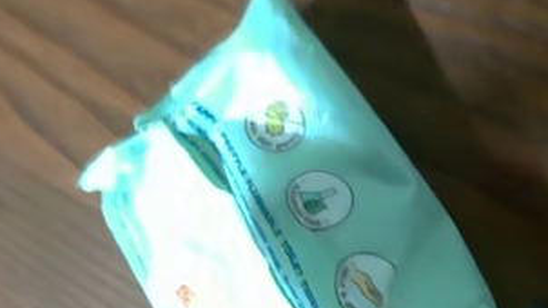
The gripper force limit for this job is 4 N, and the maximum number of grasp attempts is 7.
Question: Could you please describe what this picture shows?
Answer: The picture shows a shiny, light teal soft plastic packet with round printed icons and a line of blue lettering, lying on a brown wood-grain surface.

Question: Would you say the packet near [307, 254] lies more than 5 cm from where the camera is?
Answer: Yes.

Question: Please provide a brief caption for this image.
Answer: Light teal packet on a wooden surface

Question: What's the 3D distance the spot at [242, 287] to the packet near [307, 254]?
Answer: Around 1.6 cm.

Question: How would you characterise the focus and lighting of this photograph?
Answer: Slightly blurry, with overexposed glare

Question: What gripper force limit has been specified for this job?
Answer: 4 N

